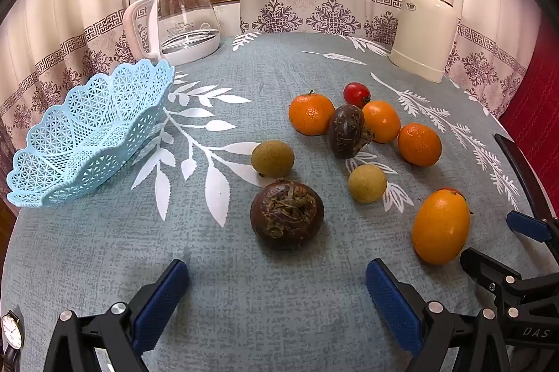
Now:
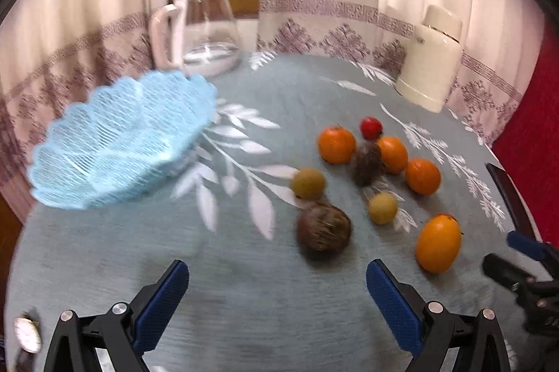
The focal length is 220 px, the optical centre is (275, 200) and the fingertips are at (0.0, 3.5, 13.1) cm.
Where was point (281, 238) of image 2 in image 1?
[237, 225]
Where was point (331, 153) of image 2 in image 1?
[304, 122]
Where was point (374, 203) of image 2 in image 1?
[354, 176]
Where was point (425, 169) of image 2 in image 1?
[421, 136]
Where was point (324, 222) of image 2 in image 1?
[281, 202]
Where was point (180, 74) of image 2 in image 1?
[148, 62]
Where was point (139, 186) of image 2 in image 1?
[95, 177]
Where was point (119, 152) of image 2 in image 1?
[91, 147]
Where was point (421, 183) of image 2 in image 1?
[416, 152]
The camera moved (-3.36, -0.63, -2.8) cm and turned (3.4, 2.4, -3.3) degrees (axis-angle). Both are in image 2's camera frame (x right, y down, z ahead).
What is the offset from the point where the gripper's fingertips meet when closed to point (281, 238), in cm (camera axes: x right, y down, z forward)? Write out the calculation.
Same point in image 1: (237, 225)
Lens distortion: small
With the camera's turn undone = (237, 225) rotated by (-3.4, -2.4, 3.3) degrees = (225, 236)
Shift in x = 225 − 281 = -56 px
Pixels from centre = 225 − 275 = -50 px
Depth = (focal length × move right − pixels from centre × move ahead) ÷ shift = (220 × (-3.36) − (-50) × (-2.8)) ÷ (-56) = (-739.2 − 140) ÷ (-56) = -879.2 ÷ (-56) = 15.7 cm
Right of the camera = (x − centre x) × depth ÷ focal length = (281 − 275) × 15.7 ÷ 220 = 0.4 cm
Down from the camera = (y − centre y) × depth ÷ focal length = (238 − 200) × 15.7 ÷ 220 = 2.7 cm
From the fingertips = (right, down, depth) − fingertips = (0.4, 2.7, 15.7) − (0.0, 3.5, 13.1) = (0.4, -0.8, 2.6) cm
Between the fingers? no
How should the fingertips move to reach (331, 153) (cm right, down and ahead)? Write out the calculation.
Same point in image 1: (304, 122)
Lens distortion: small
With the camera's turn undone = (304, 122) rotated by (-3.4, -2.4, 3.3) degrees = (298, 138)
Shift in x = 298 − 331 = -33 px
Pixels from centre = 298 − 275 = 23 px
Depth = (focal length × move right − pixels from centre × move ahead) ÷ shift = (220 × (-3.36) − 23 × (-2.8)) ÷ (-33) = (-739.2 − (-64.4)) ÷ (-33) = -674.8 ÷ (-33) = 20.4 cm
Right of the camera ≈ 5.4 cm
Down from the camera ≈ -4.6 cm
From the fingertips = (right, down, depth) − fingertips = (5.4, -4.6, 20.4) − (0.0, 3.5, 13.1) = (5.4, -8.1, 7.3) cm
Between the fingers? no
